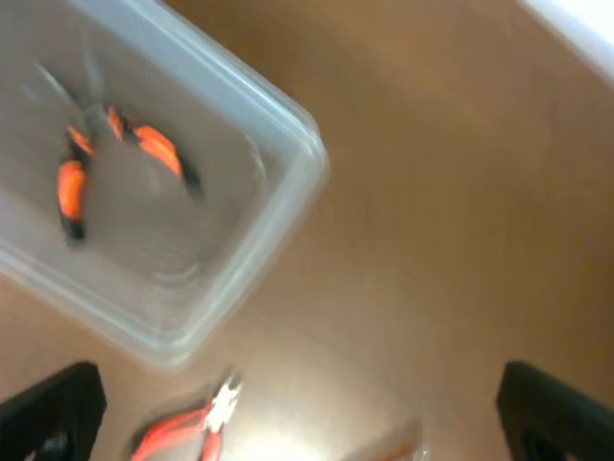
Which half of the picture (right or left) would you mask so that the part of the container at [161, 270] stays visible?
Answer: right
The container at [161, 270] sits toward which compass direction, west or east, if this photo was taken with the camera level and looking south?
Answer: east
